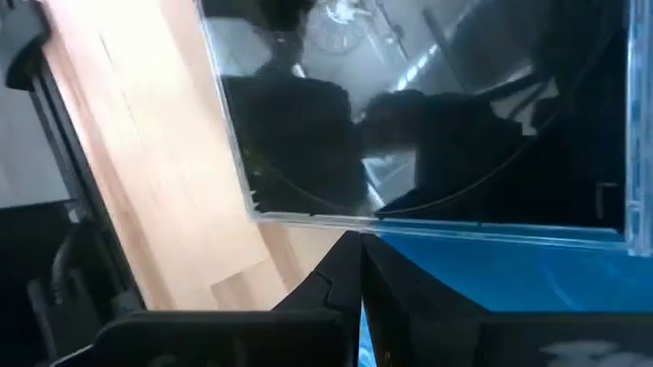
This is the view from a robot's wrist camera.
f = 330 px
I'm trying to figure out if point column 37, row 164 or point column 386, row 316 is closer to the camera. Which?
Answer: Point column 386, row 316
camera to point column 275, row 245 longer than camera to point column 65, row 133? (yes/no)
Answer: No
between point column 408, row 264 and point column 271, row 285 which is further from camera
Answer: Point column 271, row 285
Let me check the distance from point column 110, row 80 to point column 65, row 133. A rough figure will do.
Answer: 2 in
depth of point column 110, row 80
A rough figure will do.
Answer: 8 in
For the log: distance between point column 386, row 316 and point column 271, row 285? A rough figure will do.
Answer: 4 in
